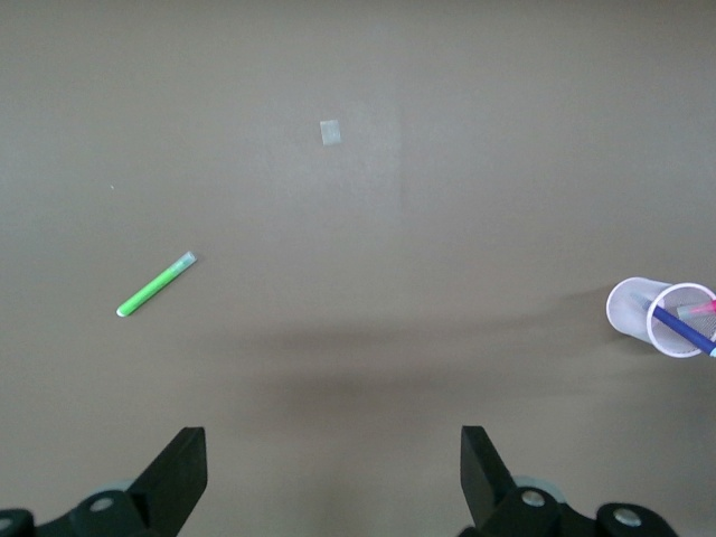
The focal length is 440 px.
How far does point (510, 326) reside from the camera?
1.984 feet

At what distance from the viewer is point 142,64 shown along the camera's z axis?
0.573m

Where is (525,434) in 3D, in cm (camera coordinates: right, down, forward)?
(23.6, 23.2, 62.1)

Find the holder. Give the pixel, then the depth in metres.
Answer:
(639,307), 0.526 metres

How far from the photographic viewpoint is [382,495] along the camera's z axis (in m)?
0.634

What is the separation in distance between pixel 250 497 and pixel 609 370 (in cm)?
55.1

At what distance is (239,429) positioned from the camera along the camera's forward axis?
2.051 feet

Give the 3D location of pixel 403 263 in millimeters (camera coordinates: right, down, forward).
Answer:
(57, -14, 598)

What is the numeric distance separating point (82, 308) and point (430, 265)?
493 millimetres

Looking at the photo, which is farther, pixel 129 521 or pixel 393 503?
pixel 393 503

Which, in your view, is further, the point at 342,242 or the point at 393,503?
the point at 393,503

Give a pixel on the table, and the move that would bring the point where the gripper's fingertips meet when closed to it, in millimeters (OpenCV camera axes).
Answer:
(332, 470), offset (-32, 225, 466)

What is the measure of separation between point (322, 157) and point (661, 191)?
0.462 m

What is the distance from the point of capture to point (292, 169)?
58.6 centimetres

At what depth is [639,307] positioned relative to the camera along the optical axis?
526mm

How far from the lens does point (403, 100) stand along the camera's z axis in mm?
575

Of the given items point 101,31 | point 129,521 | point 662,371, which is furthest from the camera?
point 662,371

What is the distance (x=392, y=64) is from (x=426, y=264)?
27.0 cm

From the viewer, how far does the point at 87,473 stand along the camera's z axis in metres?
0.634
